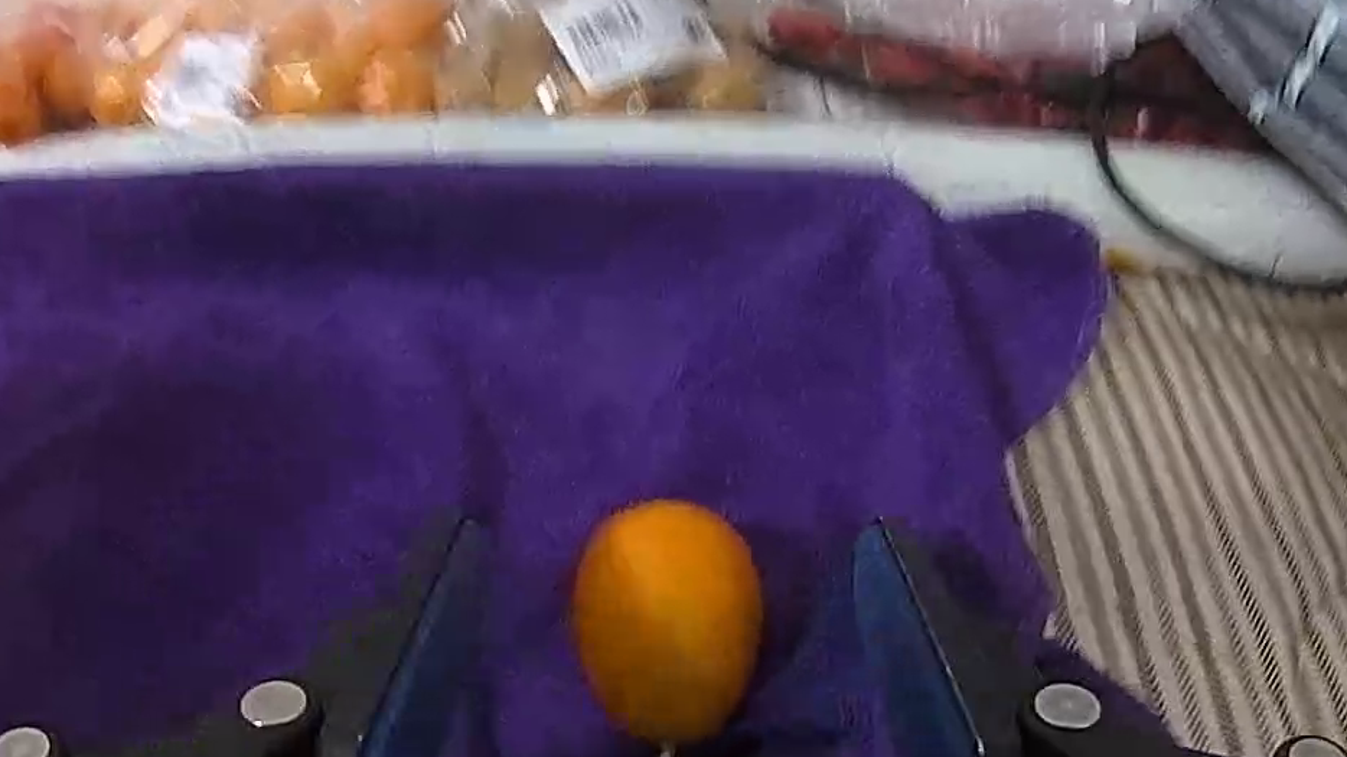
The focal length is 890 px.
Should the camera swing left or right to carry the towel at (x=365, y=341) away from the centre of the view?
right
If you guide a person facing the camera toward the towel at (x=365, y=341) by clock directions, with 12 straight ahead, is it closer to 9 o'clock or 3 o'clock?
3 o'clock
